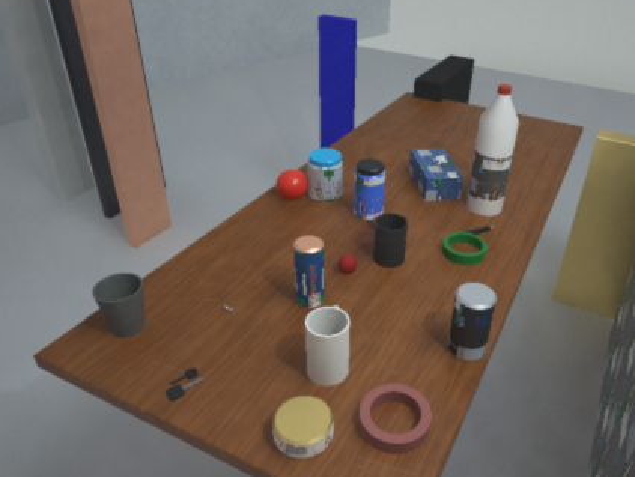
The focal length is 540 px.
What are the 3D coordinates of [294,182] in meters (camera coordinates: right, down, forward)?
(-0.053, -0.135, 1.318)

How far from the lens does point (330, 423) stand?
771mm

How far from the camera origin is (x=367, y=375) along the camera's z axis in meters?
0.89

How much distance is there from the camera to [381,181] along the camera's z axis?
4.021ft

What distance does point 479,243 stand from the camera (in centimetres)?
116.4

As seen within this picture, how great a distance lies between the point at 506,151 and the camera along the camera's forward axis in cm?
119.6

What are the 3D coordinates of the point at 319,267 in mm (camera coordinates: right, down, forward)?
(6, 51, 977)

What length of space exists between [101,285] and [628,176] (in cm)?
172.4

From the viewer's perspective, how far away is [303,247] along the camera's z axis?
3.139 feet

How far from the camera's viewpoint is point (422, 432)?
763 millimetres

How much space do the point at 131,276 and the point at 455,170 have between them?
2.628 ft

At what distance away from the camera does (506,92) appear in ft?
3.76

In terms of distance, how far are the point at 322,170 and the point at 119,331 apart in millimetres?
578

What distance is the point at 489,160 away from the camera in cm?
121.2

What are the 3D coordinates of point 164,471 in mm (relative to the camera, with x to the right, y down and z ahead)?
(-436, 676, 1659)

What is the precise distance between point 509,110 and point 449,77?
2.909ft
